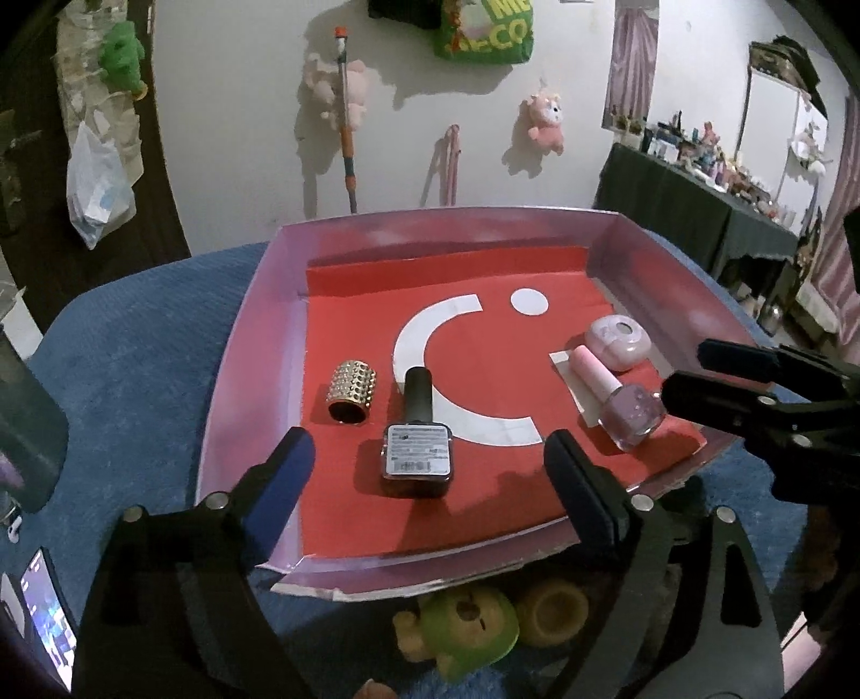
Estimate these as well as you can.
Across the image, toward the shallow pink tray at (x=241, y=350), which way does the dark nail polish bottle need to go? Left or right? left
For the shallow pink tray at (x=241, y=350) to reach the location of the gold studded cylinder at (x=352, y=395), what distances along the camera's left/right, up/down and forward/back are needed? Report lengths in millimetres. right by 49 mm; down by 24 mm; forward by 31 mm
